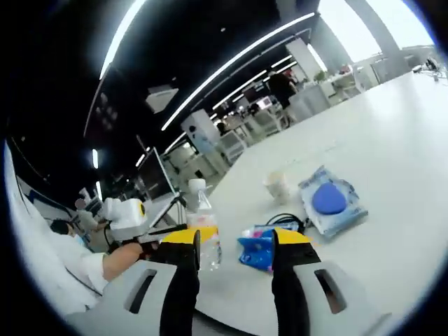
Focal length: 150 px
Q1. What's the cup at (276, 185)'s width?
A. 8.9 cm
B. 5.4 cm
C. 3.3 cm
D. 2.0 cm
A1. B

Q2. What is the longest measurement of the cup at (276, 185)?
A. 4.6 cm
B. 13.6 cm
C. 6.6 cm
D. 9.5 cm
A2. D

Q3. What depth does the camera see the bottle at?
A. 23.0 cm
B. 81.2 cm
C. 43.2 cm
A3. A

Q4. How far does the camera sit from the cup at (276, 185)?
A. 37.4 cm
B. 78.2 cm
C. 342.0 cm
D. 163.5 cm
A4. A

